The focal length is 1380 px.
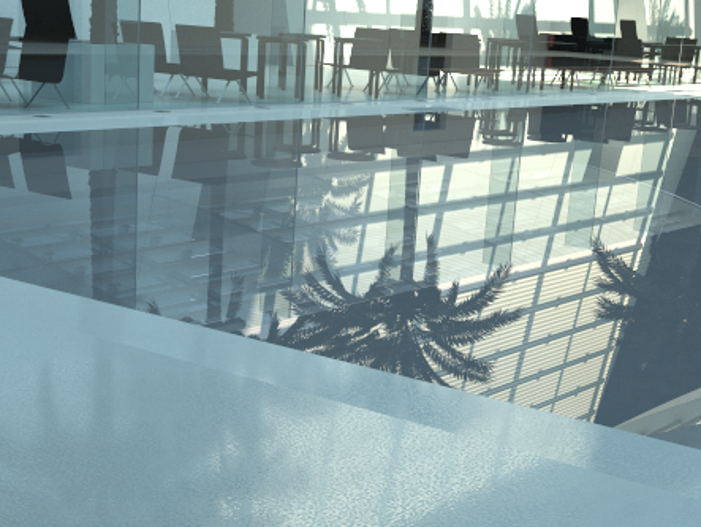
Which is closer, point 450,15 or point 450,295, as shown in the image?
point 450,295

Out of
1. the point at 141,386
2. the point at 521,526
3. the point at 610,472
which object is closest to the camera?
the point at 521,526

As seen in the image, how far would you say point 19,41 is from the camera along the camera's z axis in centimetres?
1381

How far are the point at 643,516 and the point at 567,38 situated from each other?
1973 centimetres

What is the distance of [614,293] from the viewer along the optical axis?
7021 millimetres

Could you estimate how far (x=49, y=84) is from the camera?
46.6 ft

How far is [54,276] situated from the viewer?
21.7 ft

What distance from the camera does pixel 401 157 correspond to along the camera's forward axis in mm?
12621

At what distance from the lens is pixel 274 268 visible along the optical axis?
23.4ft

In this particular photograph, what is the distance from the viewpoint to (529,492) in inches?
152

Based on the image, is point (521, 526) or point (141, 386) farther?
point (141, 386)

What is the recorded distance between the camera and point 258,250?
7596 mm

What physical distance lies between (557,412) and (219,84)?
11.9 m

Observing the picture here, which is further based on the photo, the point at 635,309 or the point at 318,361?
the point at 635,309

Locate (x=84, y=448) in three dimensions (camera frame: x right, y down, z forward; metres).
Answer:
(-0.78, 0.54, 4.00)

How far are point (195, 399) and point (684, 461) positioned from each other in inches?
63.0

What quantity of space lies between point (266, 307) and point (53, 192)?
3.52 m

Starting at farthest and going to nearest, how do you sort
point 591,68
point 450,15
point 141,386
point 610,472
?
point 591,68
point 450,15
point 141,386
point 610,472

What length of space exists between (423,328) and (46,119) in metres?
8.55

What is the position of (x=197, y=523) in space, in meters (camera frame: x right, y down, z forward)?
(-0.39, 0.66, 3.48)

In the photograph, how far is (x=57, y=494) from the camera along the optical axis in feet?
11.9

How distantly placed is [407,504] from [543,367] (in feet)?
6.08

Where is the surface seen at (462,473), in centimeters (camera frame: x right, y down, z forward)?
(33, 61, 399)
